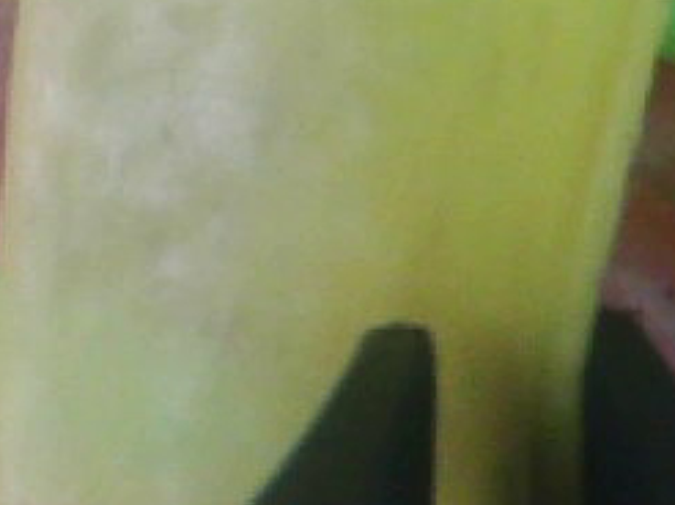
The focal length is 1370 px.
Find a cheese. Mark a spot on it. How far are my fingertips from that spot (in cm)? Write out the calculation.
Where the fingertips would meet: at (476, 419), depth ≈ 12.0 cm
Cheese: at (311, 168), depth ≈ 12.4 cm
Forward = object depth − fingertip depth = 12.4 − 12.0 = 0.4 cm
Right of the fingertips ≈ -1.5 cm
Down from the fingertips ≈ -2.2 cm
Straight-line distance = √(forward² + right² + down²) = √(0.4² + (-1.5)² + (-2.2)²) = 2.7 cm
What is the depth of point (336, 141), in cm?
12.4
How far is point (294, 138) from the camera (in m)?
0.124
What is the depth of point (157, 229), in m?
0.127
